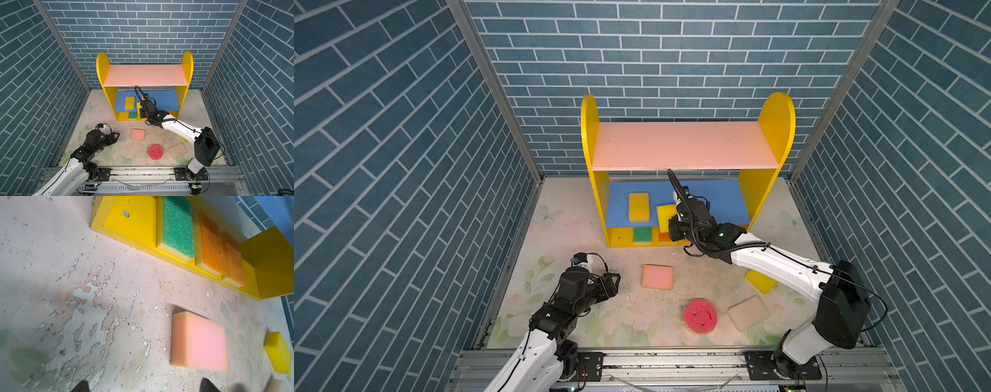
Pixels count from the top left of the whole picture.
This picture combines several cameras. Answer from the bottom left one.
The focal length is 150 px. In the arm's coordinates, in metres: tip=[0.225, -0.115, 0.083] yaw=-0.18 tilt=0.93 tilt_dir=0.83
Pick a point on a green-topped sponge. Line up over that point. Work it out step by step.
Green-topped sponge: at (175, 224)
Going straight down, the gripper lands at: (98, 371)
Offset right in the picture ≈ 0.095 m
Offset up in the picture ≈ 0.197 m
Picture right, in the arm's axes = (cos(yaw), sin(yaw)) = (cos(-0.18), sin(-0.18)) = (0.984, -0.179)
Picture up, in the arm's axes = (-sin(yaw), cos(yaw)) = (0.179, 0.984)
Move = offset right × picture right + offset up × picture up = 0.095 × (0.984, -0.179) + 0.197 × (0.179, 0.984) = (0.129, 0.177) m
New position = tip + move = (0.225, -0.115) + (0.129, 0.177) = (0.354, 0.062) m
Distance to move = √(0.129² + 0.177²) = 0.219 m
Lined up before the move (within 0.02 m)? 0.219 ≥ 0.02, so no
